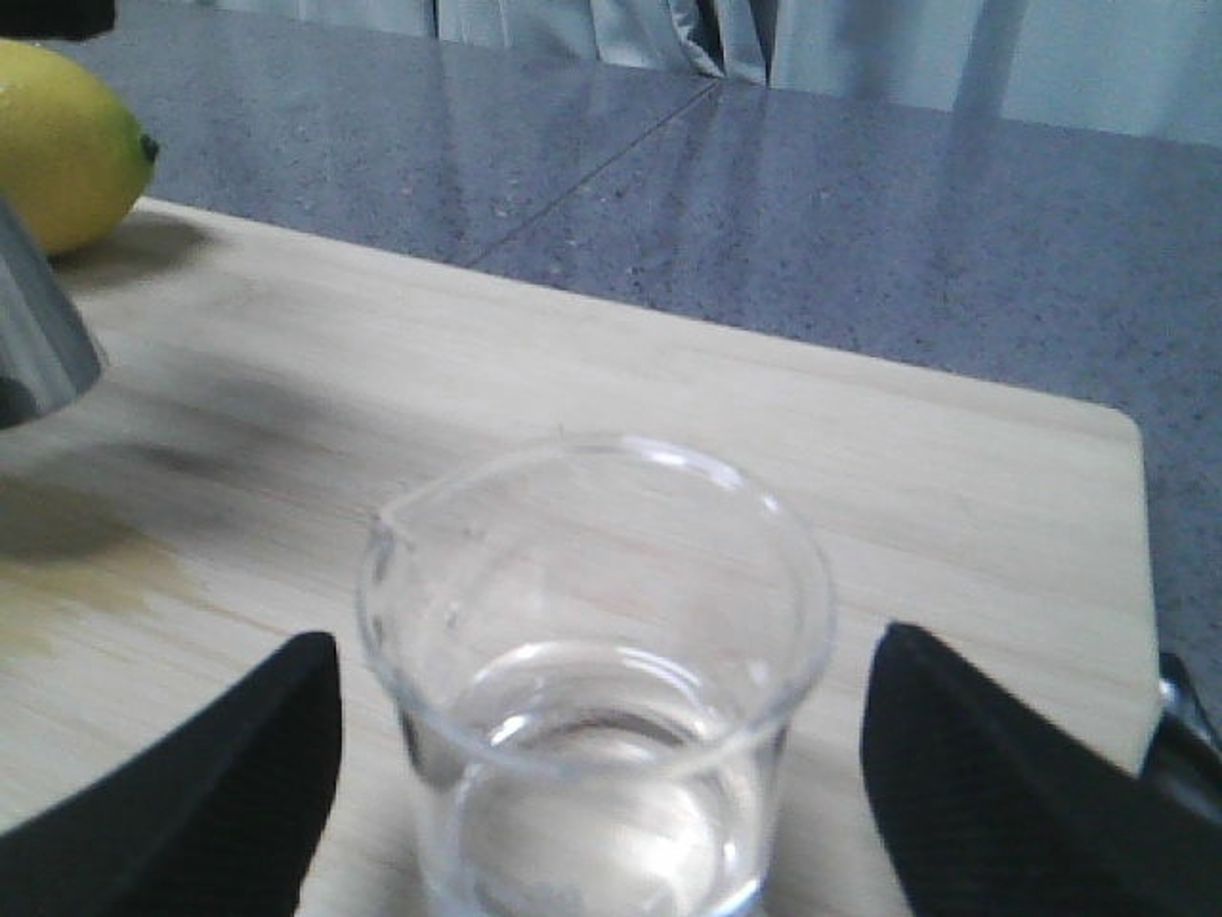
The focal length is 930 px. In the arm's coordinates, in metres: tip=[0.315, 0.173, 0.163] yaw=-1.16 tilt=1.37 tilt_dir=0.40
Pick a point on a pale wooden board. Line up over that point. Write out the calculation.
Pale wooden board: pixel (917, 480)
Spot straight below the gripper: (614, 841)
Error right in the image ≈ 0.068 m
Error up in the image ≈ 0.087 m
Image right, in the arm's axes = (cos(yaw), sin(yaw)) = (cos(-1.16), sin(-1.16)) = (0.399, -0.917)
Image up, in the arm's axes = (-sin(yaw), cos(yaw)) = (0.917, 0.399)
Move = error right · image right + error up · image up = 0.068 · (0.399, -0.917) + 0.087 · (0.917, 0.399) = (0.107, -0.028) m
New position = tip + move = (0.315, 0.173) + (0.107, -0.028) = (0.422, 0.145) m
Distance to move = √(0.107² + (-0.028)²) = 0.111 m
Lined up already (within 0.02 m)? 0.111 ≥ 0.02, so no
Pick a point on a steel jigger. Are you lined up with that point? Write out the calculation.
Steel jigger: pixel (35, 344)
Spot straight below the gripper: (614, 841)
Error right in the image ≈ -0.104 m
Error up in the image ≈ 0.070 m
Image right, in the arm's axes = (cos(yaw), sin(yaw)) = (cos(-1.16), sin(-1.16)) = (0.399, -0.917)
Image up, in the arm's axes = (-sin(yaw), cos(yaw)) = (0.917, 0.399)
Move = error right · image right + error up · image up = -0.104 · (0.399, -0.917) + 0.070 · (0.917, 0.399) = (0.023, 0.123) m
New position = tip + move = (0.315, 0.173) + (0.023, 0.123) = (0.338, 0.296) m
Distance to move = √(0.023² + 0.123²) = 0.125 m
Lined up (within 0.02 m)? 0.125 ≥ 0.02, so no
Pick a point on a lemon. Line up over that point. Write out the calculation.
Lemon: pixel (67, 144)
Spot straight below the gripper: (614, 841)
Error right in the image ≈ -0.149 m
Error up in the image ≈ 0.183 m
Image right, in the arm's axes = (cos(yaw), sin(yaw)) = (cos(-1.16), sin(-1.16)) = (0.399, -0.917)
Image up, in the arm's axes = (-sin(yaw), cos(yaw)) = (0.917, 0.399)
Move = error right · image right + error up · image up = -0.149 · (0.399, -0.917) + 0.183 · (0.917, 0.399) = (0.108, 0.210) m
New position = tip + move = (0.315, 0.173) + (0.108, 0.210) = (0.423, 0.383) m
Distance to move = √(0.108² + 0.210²) = 0.236 m
Lined up already (within 0.02 m)? 0.236 ≥ 0.02, so no
